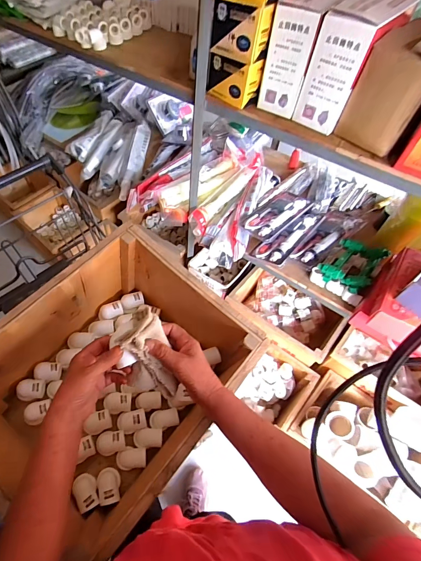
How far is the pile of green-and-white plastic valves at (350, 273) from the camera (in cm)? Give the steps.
Endpoints: (384, 249), (347, 303)
Actual size ≈ 21.8 cm
Size in the image = √((384 − 347)² + (303 − 249)²) = 65 px
Focal length ≈ 310 px
Depth = focal length × actual size ÷ size in the image = 310 × 21.8 ÷ 65 = 104.0 cm
